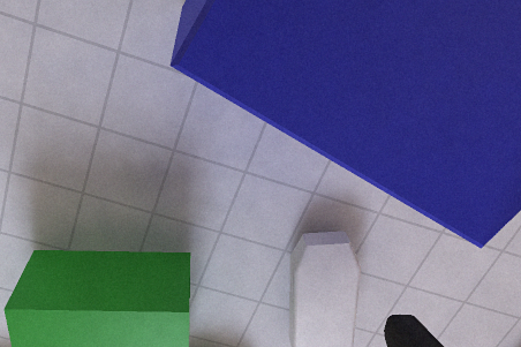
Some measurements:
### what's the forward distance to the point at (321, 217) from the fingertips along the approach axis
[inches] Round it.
roughly 1 inch

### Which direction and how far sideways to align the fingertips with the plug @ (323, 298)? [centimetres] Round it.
5 centimetres right

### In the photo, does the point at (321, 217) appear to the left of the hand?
no

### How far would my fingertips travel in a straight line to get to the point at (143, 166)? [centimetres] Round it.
roughly 3 centimetres

